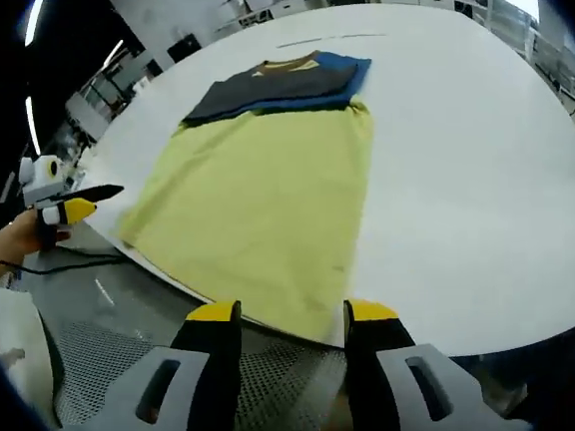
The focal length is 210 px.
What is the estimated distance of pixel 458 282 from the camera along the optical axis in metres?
0.110

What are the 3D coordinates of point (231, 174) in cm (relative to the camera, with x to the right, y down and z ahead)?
(-6.6, -4.8, 23.7)

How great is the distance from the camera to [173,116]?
16.98 inches

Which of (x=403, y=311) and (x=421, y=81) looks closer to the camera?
(x=403, y=311)

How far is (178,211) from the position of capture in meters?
0.244

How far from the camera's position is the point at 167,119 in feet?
1.448

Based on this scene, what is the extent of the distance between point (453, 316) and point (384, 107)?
0.226m

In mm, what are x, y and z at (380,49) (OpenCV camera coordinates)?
(176, -315, 279)

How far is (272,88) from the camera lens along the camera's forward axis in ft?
0.963

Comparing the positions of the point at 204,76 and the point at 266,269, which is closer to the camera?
the point at 266,269

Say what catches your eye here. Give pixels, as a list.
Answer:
- white table (476, 150)

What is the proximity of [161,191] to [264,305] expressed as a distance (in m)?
0.241

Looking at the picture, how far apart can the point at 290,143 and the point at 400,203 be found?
5.23 inches

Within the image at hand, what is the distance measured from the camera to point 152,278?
0.220 m

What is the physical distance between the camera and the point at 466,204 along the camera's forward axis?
0.425 ft

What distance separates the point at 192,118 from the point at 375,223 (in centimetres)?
35.7

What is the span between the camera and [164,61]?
84.66 inches

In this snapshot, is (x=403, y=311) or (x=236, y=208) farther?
(x=236, y=208)
